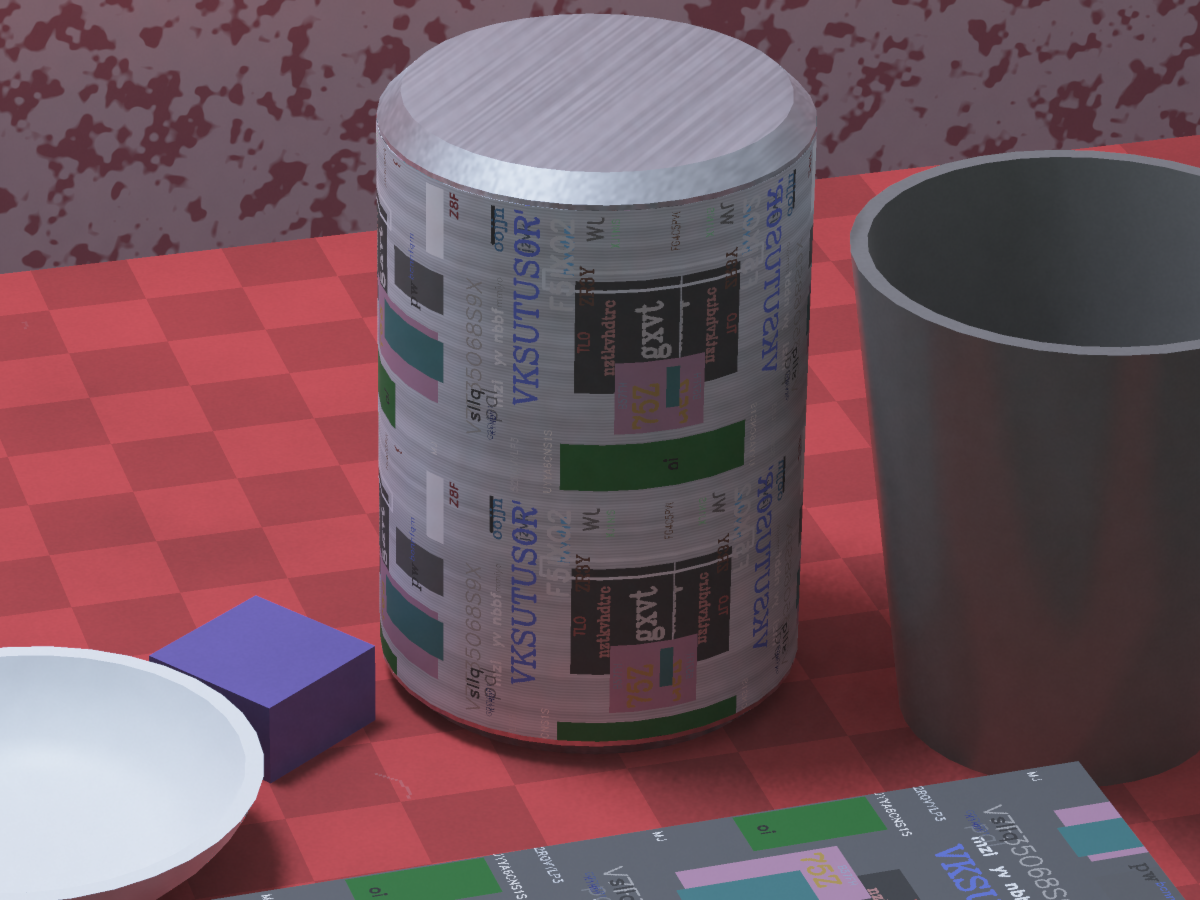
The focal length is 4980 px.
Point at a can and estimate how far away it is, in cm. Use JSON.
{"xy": [592, 378], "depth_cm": 81.9}
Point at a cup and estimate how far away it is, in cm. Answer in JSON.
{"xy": [1039, 455], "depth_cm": 81.1}
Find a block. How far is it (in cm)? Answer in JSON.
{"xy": [282, 678], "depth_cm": 84.9}
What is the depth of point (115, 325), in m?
1.001
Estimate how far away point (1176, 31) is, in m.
1.175
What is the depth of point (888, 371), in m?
0.825
